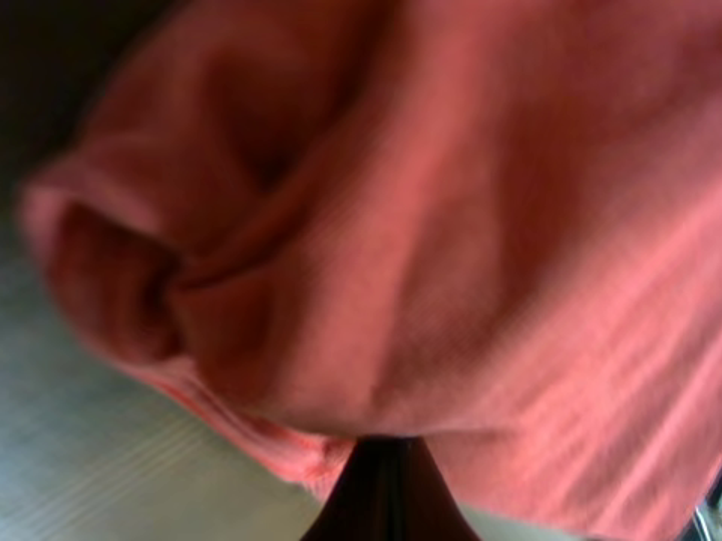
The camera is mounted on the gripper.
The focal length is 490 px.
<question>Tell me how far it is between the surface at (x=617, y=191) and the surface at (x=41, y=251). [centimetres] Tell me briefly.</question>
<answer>That's roughly 9.3 centimetres.</answer>
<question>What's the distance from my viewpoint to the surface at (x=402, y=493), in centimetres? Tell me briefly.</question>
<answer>Around 6.5 centimetres.</answer>
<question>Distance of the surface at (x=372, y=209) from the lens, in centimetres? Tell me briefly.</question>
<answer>Looks like 7.5 centimetres.</answer>
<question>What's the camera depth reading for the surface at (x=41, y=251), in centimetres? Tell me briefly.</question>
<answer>About 7.0 centimetres.</answer>
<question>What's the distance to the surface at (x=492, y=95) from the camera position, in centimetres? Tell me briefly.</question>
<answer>Roughly 7.9 centimetres from the viewpoint.</answer>
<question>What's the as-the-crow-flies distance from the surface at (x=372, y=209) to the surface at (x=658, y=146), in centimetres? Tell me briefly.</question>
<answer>Straight line: 5.7 centimetres.</answer>
